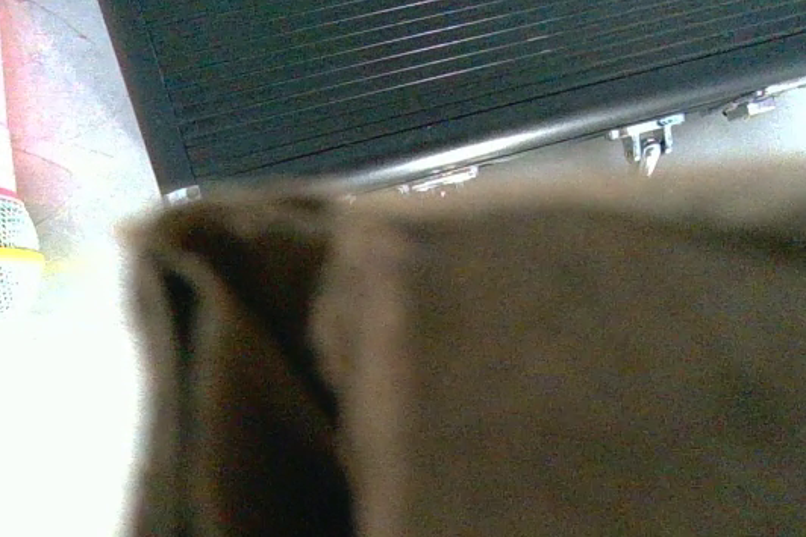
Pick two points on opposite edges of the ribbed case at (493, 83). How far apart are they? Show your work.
Real span ≈ 25.4 cm
Opposite edges: (126, 83), (797, 83)
Apparent span = 797 - 126 = 671 px
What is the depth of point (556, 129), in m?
0.217
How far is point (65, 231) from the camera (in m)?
0.251
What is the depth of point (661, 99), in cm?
22.1
